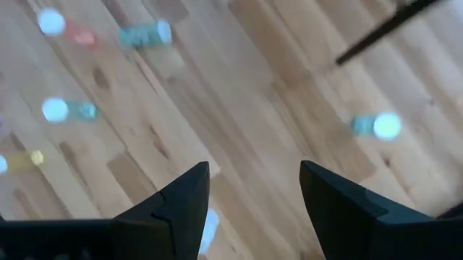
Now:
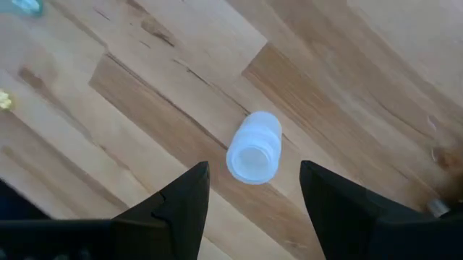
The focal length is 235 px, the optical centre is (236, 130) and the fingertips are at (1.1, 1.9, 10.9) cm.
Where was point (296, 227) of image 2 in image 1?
out of view
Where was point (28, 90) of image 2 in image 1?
[60, 157]
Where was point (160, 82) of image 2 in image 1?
[156, 179]
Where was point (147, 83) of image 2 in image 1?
[147, 177]
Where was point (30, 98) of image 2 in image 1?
[59, 162]
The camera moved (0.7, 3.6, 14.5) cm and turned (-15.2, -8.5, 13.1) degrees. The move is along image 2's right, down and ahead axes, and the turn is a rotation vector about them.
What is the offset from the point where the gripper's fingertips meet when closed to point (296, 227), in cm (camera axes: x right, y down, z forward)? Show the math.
Same point in image 1: out of view, so can't triangulate
Depth ≈ 22.3 cm
Right of the camera = (x − centre x) × depth ÷ focal length = (296 − 236) × 22.3 ÷ 235 = 5.7 cm
Down from the camera = (y − centre y) × depth ÷ focal length = (227 − 130) × 22.3 ÷ 235 = 9.2 cm
From the fingertips = (right, down, depth) − fingertips = (5.7, 9.2, 22.3) − (1.1, 1.9, 10.9) = (4.6, 7.3, 11.4) cm
Would closing now pinch that exact spot? no
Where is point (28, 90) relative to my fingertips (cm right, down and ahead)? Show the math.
Same point in image 1: (60, 157)
Lens distortion: small
Without the rotation = (60, 157) rotated by (15.2, 8.5, -13.1) degrees = (114, 127)
Shift in x = 114 − 28 = 86 px
Pixels from centre = 114 − 236 = -122 px
Depth = (focal length × move right − pixels from centre × move ahead) ÷ shift = (235 × 0.7 − (-122) × 14.5) ÷ 86 = (164.5 − (-1769)) ÷ 86 = 1933.5 ÷ 86 = 22.5 cm
Right of the camera ≈ -20.3 cm
Down from the camera ≈ -3.9 cm
From the fingertips = (right, down, depth) − fingertips = (-20.3, -3.9, 22.5) − (1.1, 1.9, 10.9) = (-21.4, -5.8, 11.6) cm
Would closing now pinch that exact spot? no
